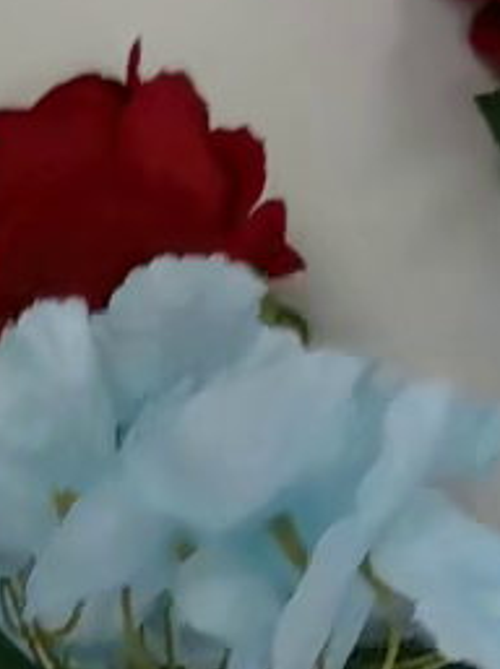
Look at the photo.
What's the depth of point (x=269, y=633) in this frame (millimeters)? 187 millimeters.
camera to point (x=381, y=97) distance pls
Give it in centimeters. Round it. 35 centimeters.
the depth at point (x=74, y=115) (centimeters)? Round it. 24 centimeters.
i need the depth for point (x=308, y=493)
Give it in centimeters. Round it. 19 centimeters.
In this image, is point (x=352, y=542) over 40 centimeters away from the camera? No.
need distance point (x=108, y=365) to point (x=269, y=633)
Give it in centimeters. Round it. 6 centimeters.
